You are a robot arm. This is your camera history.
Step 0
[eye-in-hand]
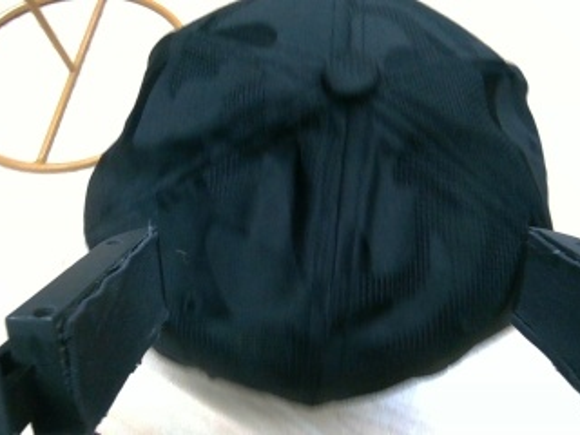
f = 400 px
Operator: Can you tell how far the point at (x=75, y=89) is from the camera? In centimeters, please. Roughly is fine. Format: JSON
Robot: {"result_cm": 27}
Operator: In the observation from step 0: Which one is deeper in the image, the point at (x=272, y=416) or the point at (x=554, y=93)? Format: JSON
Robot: {"result": "point at (x=554, y=93)"}
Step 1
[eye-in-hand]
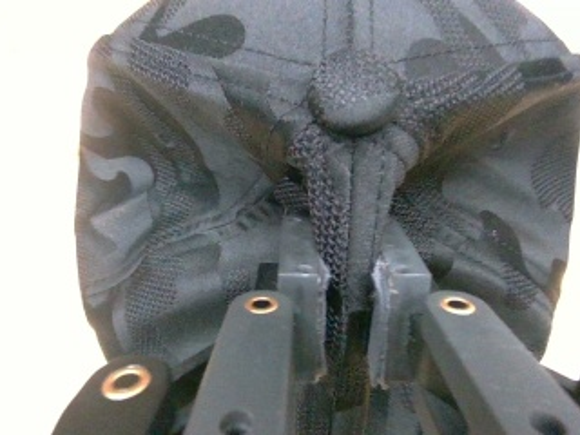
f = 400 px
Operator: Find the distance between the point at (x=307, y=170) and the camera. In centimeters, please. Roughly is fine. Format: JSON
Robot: {"result_cm": 9}
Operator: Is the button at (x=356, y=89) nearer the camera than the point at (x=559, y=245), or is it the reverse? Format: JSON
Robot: {"result": "button at (x=356, y=89)"}
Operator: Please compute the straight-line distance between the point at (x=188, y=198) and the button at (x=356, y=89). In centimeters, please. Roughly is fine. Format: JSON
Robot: {"result_cm": 6}
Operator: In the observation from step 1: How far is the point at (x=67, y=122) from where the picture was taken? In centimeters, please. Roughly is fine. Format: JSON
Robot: {"result_cm": 22}
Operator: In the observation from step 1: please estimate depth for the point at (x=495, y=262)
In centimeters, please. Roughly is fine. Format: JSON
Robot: {"result_cm": 11}
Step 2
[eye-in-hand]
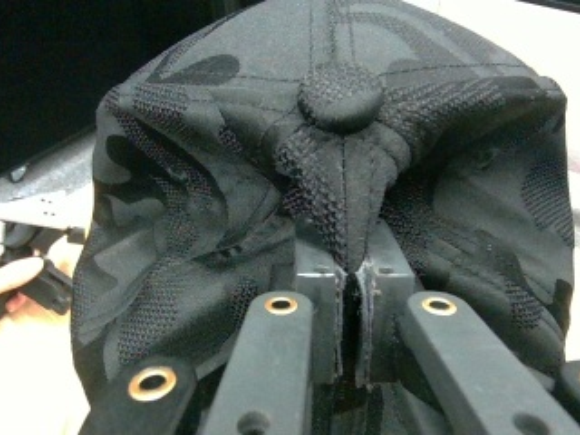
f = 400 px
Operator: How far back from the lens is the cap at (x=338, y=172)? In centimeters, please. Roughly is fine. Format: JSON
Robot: {"result_cm": 8}
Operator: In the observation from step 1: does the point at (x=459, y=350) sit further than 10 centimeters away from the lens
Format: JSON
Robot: {"result": false}
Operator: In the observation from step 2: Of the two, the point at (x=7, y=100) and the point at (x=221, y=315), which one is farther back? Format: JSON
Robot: {"result": "point at (x=7, y=100)"}
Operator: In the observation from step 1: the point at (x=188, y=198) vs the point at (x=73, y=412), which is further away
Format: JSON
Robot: {"result": "point at (x=188, y=198)"}
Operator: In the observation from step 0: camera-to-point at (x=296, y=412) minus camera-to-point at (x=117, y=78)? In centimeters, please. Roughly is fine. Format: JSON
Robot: {"result_cm": -8}
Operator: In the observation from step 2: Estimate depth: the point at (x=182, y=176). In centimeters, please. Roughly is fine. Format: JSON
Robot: {"result_cm": 11}
